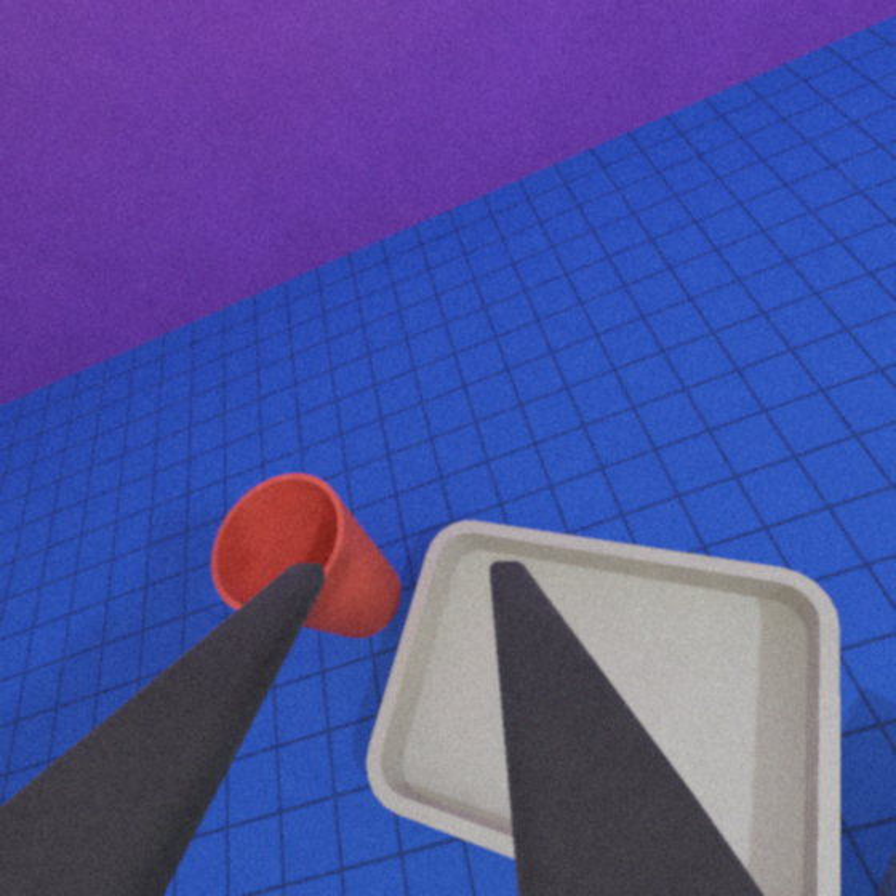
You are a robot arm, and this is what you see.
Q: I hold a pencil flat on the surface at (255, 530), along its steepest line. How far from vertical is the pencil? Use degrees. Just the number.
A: 6
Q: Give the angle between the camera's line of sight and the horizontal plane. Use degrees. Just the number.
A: 55
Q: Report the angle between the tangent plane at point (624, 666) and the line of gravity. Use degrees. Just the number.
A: 90
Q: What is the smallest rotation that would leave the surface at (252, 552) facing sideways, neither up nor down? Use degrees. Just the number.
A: 6
